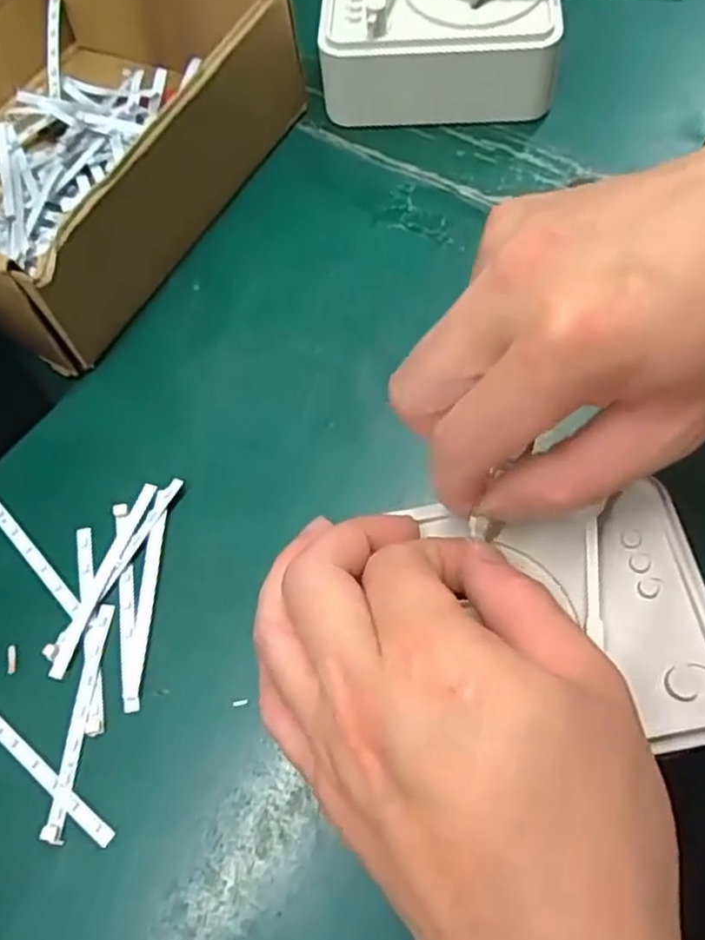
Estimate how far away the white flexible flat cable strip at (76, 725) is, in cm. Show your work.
Endpoints: (107, 606), (52, 846)
Real size ≈ 9.5 cm
Apparent size = sqrt((107 - 52)^2 + (846 - 606)^2) = 246 px
Focal length ≈ 700 px
Distance from the camera = focal length * real size / apparent size = 700 * 9.5 / 246 = 27.0 cm
